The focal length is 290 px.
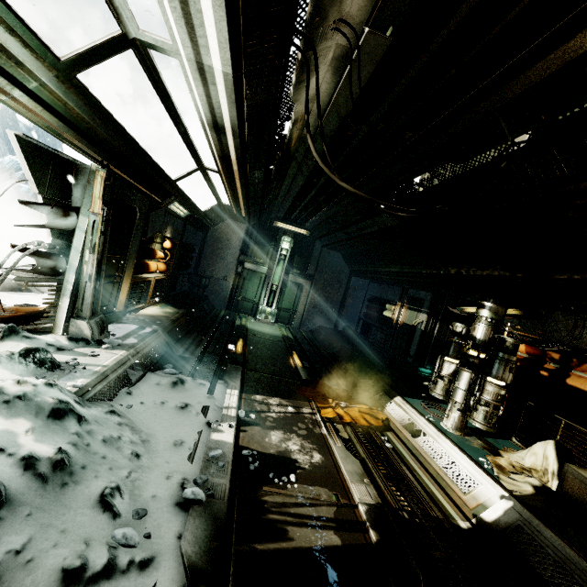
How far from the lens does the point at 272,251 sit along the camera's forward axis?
44.8ft

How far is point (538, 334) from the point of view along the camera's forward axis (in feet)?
18.7

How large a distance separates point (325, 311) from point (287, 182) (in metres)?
7.73

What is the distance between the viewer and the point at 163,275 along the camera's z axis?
28.9ft

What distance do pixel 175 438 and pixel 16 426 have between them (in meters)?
1.58

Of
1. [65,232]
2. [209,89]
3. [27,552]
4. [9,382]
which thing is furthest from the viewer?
[65,232]

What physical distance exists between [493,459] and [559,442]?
3.31 feet

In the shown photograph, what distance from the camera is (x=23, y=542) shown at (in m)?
1.90

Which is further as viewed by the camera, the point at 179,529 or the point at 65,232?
the point at 65,232

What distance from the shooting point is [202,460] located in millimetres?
3387

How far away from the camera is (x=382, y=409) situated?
639 centimetres

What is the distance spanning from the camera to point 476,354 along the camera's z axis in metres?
5.23

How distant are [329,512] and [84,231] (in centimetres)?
497

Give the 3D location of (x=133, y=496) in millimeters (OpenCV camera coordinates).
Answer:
(-1397, 1774, 2562)

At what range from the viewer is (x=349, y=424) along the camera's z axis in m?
5.39

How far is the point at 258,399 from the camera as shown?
5422 mm

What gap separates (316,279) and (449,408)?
9250mm

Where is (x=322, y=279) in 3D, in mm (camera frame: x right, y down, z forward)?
(1384, -681, 14062)

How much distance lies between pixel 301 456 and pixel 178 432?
1.68 meters

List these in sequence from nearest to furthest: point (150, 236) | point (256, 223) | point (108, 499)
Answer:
point (108, 499)
point (150, 236)
point (256, 223)

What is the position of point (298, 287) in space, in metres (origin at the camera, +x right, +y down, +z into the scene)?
(0.24, -0.28, 13.97)

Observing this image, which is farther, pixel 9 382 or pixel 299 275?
pixel 299 275

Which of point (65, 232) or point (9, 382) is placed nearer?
point (9, 382)
